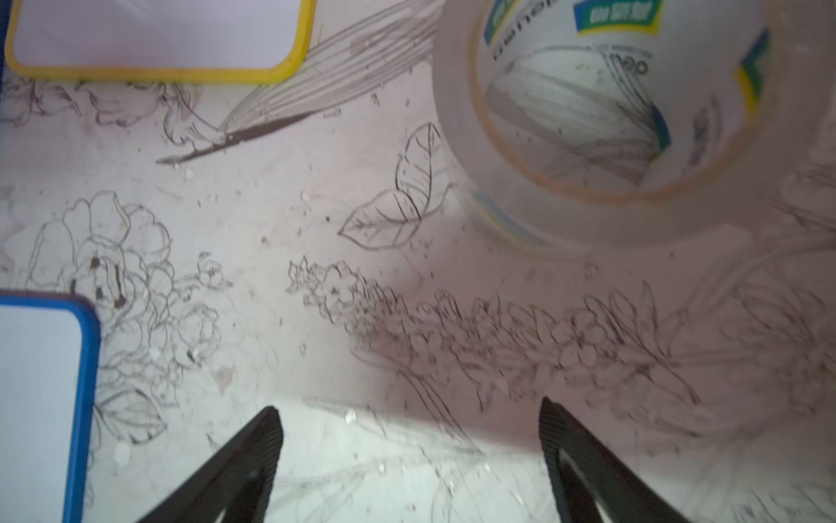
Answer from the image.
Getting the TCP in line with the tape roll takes 9 centimeters right and 8 centimeters up.
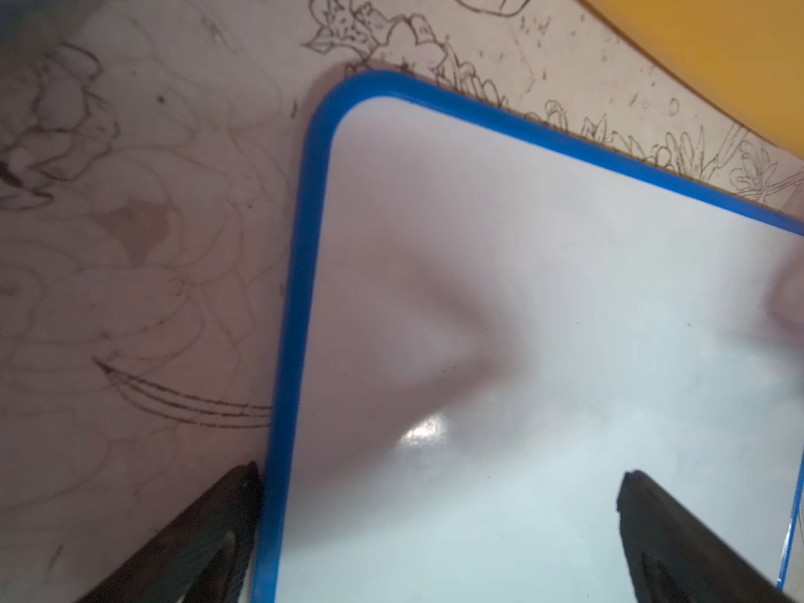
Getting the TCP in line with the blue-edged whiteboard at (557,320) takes 4 centimeters right and 1 centimeter up.
